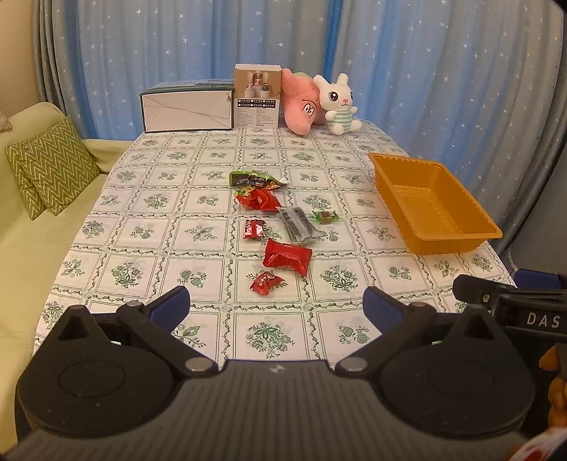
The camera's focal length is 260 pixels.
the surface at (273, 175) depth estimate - 55.4 cm
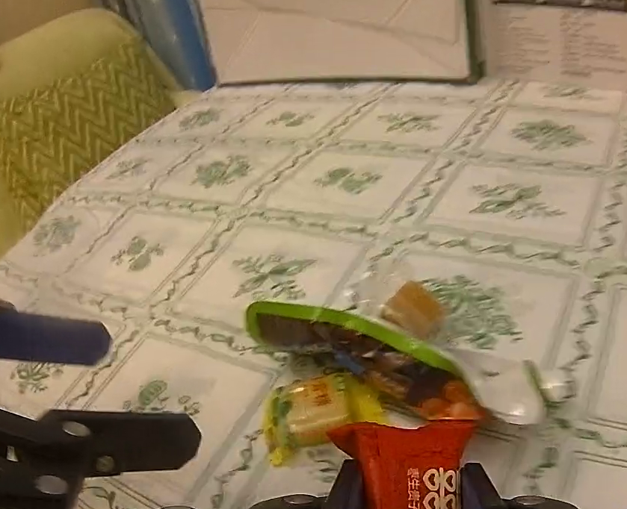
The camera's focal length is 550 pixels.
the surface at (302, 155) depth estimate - 37.6 cm
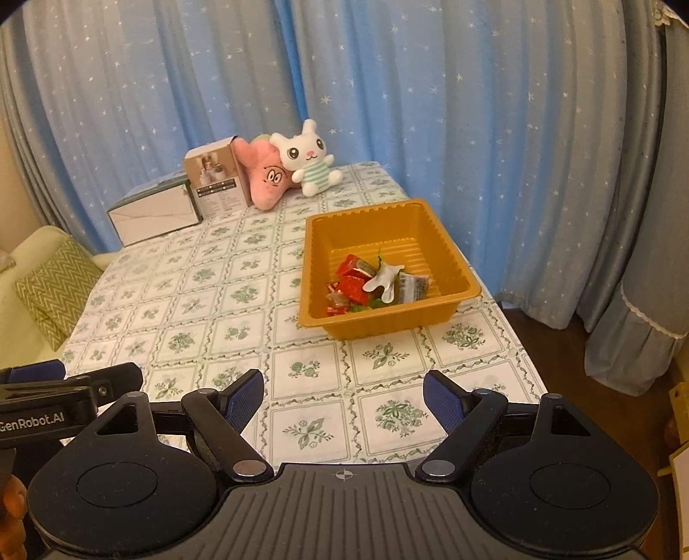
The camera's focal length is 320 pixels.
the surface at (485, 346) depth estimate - 36.9 cm
